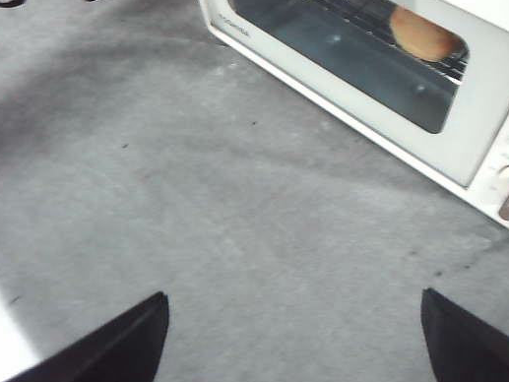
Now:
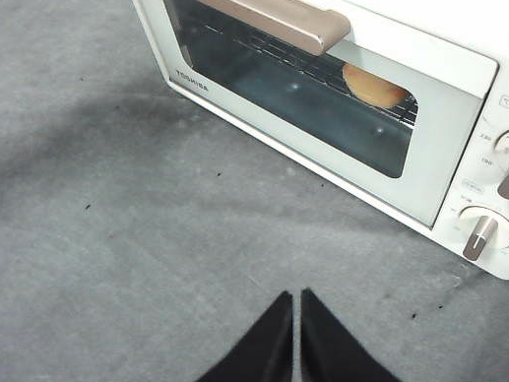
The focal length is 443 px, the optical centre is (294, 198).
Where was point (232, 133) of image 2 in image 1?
[269, 83]
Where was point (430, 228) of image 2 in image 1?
[465, 188]
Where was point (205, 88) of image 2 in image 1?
[246, 33]
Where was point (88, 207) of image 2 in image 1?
[125, 146]
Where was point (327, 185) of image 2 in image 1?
[361, 140]
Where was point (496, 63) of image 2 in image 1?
out of view
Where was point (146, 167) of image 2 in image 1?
[182, 112]
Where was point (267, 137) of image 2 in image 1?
[304, 88]
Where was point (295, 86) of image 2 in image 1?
[337, 38]
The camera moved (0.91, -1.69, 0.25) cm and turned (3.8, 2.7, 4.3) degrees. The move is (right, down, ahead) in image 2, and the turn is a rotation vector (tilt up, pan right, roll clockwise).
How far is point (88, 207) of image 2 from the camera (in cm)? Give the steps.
Same point in image 1: (125, 146)
Lens distortion: small
Without the rotation = (125, 146) rotated by (-3.8, -2.7, -4.3) degrees = (99, 189)
Disparity in y = 189 - 207 = -18 px
Pixels from centre = 189 - 198 = -9 px
Depth = (focal length * move down - pixels from centre * move ahead) / disparity = (443 * (-1.69) - (-9) * 0.25) / (-18) = (-748.67 - (-2.25)) / (-18) = -746.42 / (-18) = 41.5 cm
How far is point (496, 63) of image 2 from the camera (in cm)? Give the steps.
Same point in image 1: out of view, so can't triangulate
Depth ≈ 20.4 cm
